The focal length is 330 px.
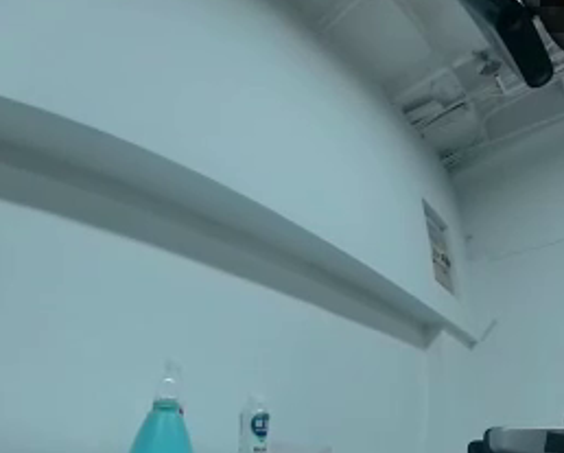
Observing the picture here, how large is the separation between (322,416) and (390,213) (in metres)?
1.081

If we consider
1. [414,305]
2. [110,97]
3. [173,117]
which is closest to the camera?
[110,97]

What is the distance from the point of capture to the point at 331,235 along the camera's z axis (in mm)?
1275

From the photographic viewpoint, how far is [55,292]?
0.663 metres

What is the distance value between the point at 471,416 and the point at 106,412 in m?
2.509

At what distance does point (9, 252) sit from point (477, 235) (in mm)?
3150

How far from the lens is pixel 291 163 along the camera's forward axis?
1.279 metres

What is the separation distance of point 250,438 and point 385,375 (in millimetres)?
1109

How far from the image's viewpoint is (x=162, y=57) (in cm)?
104.7

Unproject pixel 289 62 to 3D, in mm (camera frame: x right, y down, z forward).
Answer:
(54, -785, 1651)

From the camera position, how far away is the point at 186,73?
1.090 m

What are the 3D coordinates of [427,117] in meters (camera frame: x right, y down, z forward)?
(1.183, -0.929, 2.839)

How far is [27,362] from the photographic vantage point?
1.795 feet

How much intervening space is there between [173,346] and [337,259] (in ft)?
2.452

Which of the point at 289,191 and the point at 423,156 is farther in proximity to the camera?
the point at 423,156

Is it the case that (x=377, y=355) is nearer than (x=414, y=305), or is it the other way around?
(x=377, y=355)

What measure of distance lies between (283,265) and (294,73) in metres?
0.943

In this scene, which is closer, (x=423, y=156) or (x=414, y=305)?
(x=414, y=305)

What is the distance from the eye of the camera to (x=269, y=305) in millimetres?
1130

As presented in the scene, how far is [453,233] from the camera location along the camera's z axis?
102.87 inches

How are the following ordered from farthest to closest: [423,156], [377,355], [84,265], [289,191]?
[423,156] → [377,355] → [289,191] → [84,265]

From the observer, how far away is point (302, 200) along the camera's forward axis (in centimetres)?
123.1

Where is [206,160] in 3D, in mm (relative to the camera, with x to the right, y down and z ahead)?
(-208, -193, 970)
